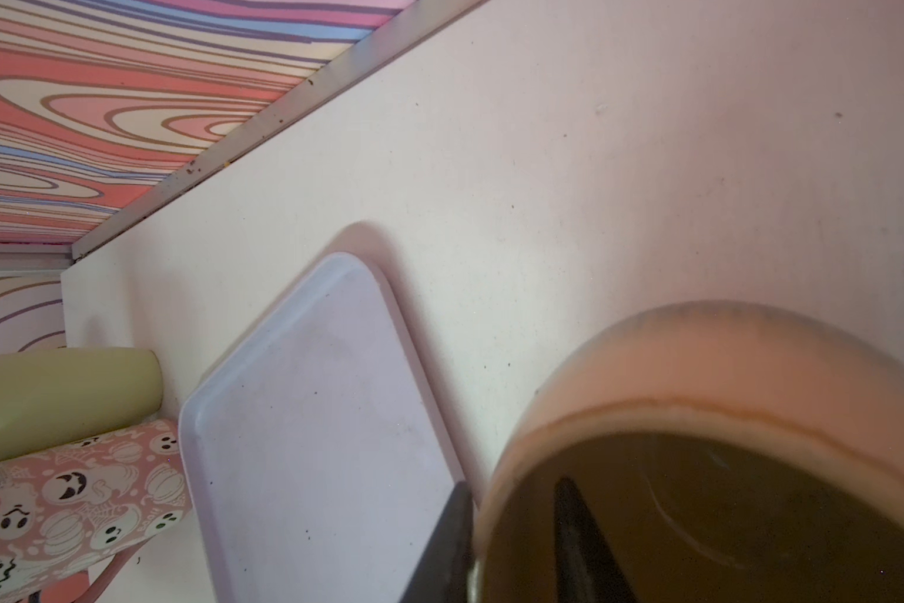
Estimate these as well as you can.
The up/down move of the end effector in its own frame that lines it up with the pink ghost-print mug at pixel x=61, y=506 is 16.5 cm down.
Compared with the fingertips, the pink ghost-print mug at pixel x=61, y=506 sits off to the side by 30.1 cm left.
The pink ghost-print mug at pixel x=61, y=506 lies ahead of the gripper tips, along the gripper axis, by 11.5 cm.
